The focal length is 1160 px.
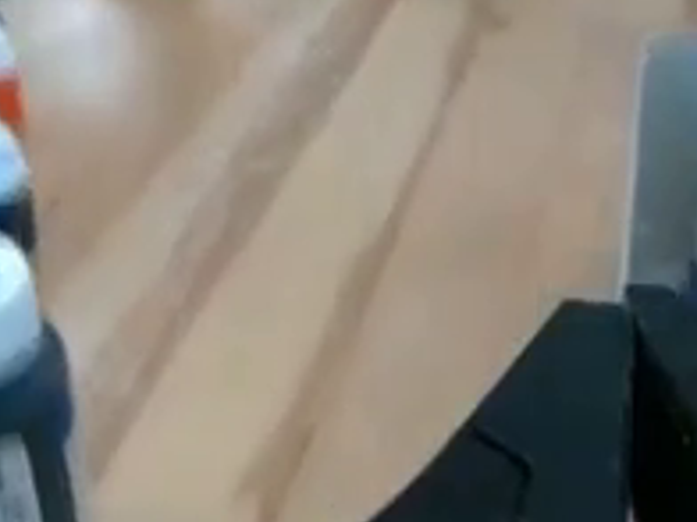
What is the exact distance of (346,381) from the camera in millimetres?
336

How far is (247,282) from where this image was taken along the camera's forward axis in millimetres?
376

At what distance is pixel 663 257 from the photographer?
0.370 m

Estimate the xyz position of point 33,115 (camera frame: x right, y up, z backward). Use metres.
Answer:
(-0.121, 0.058, -0.468)

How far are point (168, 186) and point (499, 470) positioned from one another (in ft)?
1.196

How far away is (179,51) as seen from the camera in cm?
51.9

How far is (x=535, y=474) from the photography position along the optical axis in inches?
2.70

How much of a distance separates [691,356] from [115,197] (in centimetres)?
35.0

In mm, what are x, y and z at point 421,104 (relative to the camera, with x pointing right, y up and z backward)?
(31, 65, -478)

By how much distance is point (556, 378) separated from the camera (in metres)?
0.083

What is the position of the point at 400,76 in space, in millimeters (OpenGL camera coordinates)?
(23, 80, -496)

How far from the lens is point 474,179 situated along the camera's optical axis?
42.7 centimetres

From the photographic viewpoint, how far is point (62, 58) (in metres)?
0.511

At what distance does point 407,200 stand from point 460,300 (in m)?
0.060

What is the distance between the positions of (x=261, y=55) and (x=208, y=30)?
3.6cm

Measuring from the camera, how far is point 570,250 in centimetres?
38.9
